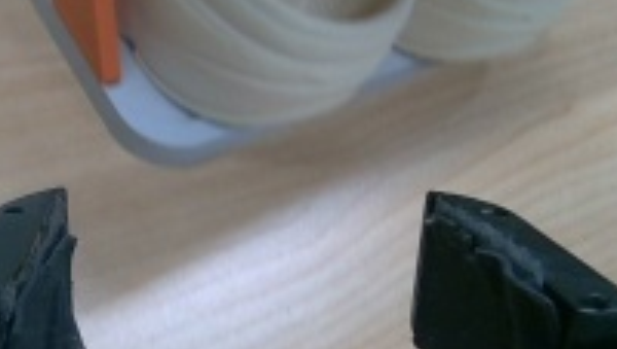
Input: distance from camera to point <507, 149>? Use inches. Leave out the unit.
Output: 11.9
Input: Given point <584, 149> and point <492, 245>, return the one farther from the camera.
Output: point <584, 149>
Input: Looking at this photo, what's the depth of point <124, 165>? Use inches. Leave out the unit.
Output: 8.5
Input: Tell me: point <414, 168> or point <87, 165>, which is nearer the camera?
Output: point <87, 165>
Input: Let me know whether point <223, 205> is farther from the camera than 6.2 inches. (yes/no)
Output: yes
